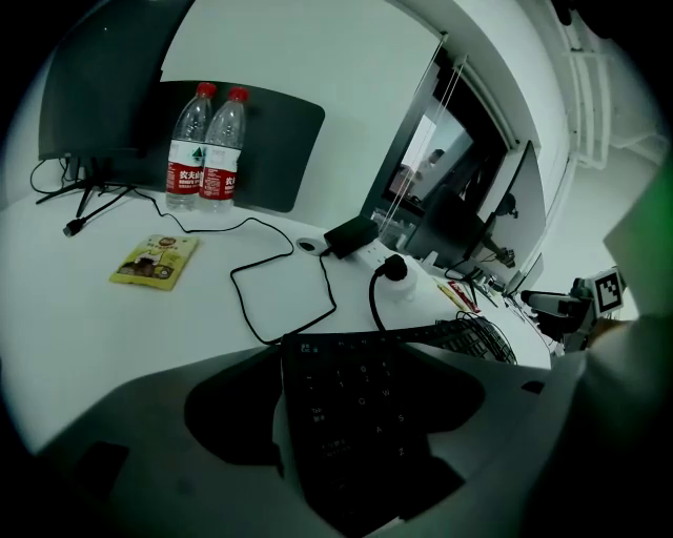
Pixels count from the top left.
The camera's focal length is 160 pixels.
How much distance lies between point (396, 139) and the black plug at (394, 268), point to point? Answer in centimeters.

60.4 centimeters

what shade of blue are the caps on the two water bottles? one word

red

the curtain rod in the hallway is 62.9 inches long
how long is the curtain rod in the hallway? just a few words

62.9 inches

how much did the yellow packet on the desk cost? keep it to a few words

can't tell from a photo

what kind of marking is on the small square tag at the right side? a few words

a black and white blocky pattern

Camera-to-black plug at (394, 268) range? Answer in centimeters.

21.7 centimeters

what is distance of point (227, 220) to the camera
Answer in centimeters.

24.1 centimeters

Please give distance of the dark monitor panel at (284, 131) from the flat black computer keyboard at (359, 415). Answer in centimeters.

39.9 centimeters

